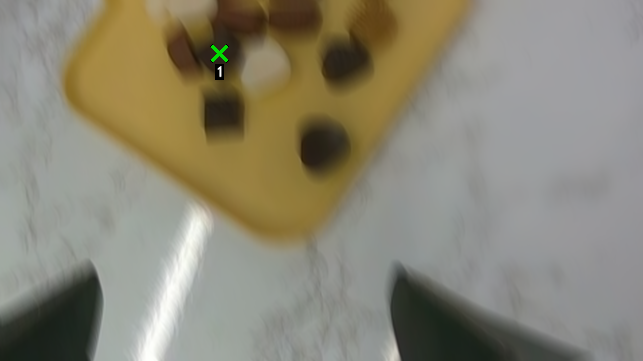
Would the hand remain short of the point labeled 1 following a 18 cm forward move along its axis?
yes
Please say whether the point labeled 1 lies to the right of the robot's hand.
no
